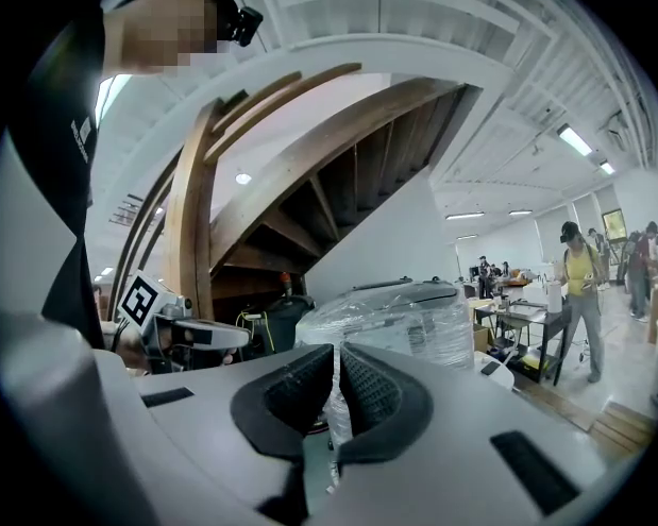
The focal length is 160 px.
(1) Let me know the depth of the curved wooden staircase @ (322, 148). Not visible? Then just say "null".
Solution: 60.6 centimeters.
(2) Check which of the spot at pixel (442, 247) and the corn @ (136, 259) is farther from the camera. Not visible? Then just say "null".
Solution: null
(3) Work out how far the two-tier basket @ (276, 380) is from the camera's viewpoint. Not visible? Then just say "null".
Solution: null
